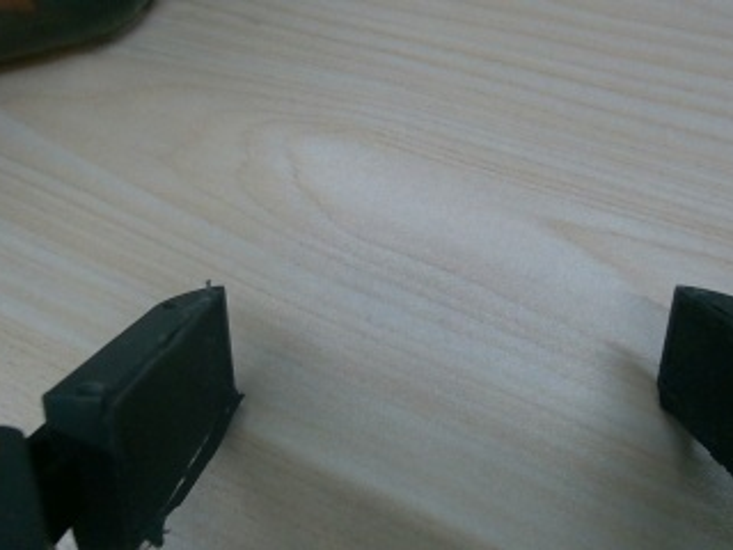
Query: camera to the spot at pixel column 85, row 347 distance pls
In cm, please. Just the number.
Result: 11.2
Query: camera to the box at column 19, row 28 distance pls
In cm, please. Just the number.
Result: 15.1
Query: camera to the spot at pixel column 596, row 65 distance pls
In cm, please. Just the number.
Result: 14.1
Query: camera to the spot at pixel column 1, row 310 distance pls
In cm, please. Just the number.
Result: 11.8
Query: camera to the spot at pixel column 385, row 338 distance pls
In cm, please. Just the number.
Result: 10.7
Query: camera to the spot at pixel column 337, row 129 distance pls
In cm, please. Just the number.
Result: 13.7
